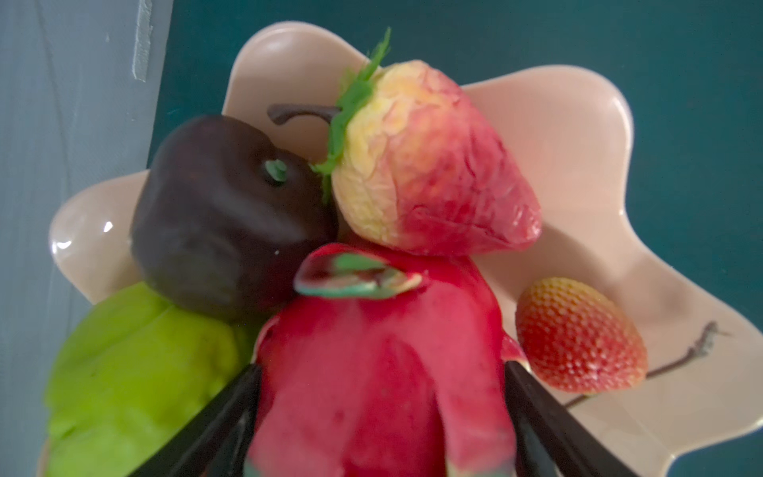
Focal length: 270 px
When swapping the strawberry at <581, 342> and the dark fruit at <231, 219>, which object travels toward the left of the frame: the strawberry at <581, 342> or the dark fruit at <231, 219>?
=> the strawberry
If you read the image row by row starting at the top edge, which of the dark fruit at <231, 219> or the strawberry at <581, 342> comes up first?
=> the dark fruit
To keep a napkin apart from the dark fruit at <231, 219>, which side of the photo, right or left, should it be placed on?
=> right
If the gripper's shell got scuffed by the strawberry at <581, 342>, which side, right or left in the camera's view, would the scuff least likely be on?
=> left
